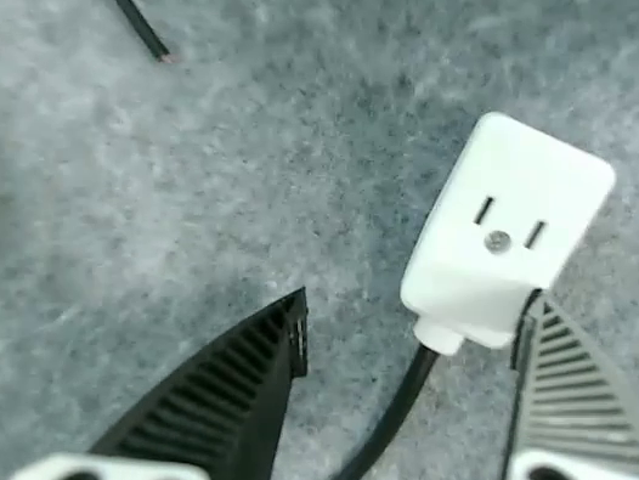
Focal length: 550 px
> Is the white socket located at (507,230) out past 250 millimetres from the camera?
no
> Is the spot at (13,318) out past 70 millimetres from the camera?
yes
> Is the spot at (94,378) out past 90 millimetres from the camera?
yes
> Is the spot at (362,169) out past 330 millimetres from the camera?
no
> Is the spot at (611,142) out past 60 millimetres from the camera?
yes
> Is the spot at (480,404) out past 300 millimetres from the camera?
no
